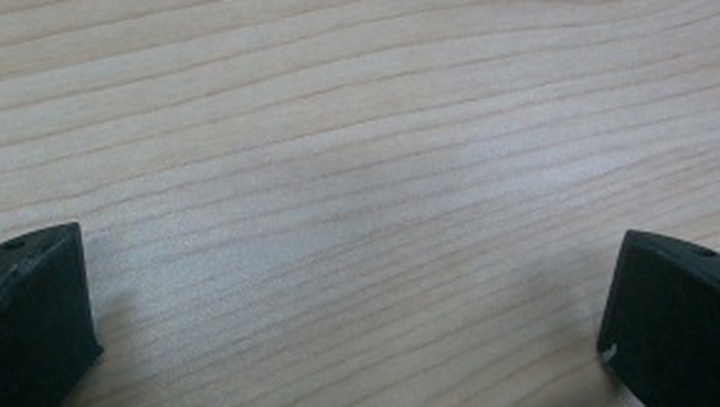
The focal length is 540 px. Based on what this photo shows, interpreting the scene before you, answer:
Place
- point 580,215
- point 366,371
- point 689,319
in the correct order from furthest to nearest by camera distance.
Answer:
point 580,215 > point 366,371 > point 689,319

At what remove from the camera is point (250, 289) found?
3.98 inches

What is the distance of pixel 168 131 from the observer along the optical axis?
11.5cm

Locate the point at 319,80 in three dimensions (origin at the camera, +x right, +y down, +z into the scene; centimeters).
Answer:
(-1.0, -2.9, 12.6)

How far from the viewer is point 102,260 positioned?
100 mm

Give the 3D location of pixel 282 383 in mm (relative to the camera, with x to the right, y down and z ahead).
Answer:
(-14, 32, 94)

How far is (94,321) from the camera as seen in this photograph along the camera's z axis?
0.094 meters

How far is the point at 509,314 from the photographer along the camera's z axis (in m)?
0.105

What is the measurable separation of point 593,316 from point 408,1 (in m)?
0.086

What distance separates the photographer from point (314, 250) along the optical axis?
0.349 ft

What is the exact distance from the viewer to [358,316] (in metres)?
0.101

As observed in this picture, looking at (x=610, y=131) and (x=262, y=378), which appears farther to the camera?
(x=610, y=131)

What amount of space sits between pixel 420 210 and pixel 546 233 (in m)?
0.026

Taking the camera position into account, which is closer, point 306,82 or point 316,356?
point 316,356

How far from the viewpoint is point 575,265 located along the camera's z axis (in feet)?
0.365

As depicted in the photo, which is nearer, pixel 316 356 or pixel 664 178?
pixel 316 356

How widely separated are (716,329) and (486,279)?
4.1cm

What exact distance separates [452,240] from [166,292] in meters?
0.058

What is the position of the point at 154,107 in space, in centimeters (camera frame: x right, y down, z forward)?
(-4.7, -2.2, 11.8)

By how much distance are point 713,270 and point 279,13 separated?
0.105 metres

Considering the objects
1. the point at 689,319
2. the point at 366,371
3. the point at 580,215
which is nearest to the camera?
the point at 689,319

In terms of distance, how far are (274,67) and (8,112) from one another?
6.1 centimetres

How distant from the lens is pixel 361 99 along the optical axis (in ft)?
0.409
